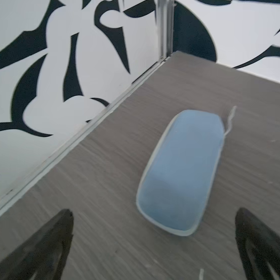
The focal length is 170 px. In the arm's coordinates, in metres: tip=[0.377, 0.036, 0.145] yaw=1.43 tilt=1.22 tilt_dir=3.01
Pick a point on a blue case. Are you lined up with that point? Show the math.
Blue case: pixel (181, 173)
Going straight down, the gripper lands at: (150, 259)
Offset right in the picture ≈ 0.041 m
Offset up in the picture ≈ 0.074 m
Picture right, in the arm's axes = (cos(yaw), sin(yaw)) = (cos(1.43), sin(1.43)) = (0.140, 0.990)
Picture up, in the arm's axes = (-sin(yaw), cos(yaw)) = (-0.990, 0.140)
Move = offset right × picture right + offset up × picture up = 0.041 × (0.140, 0.990) + 0.074 × (-0.990, 0.140) = (-0.068, 0.051) m
Goal = tip + move = (0.377, 0.036) + (-0.068, 0.051) = (0.309, 0.087) m
Length of the move = √((-0.068)² + 0.051²) = 0.085 m
Lined up (within 0.02 m)? 0.085 ≥ 0.02, so no
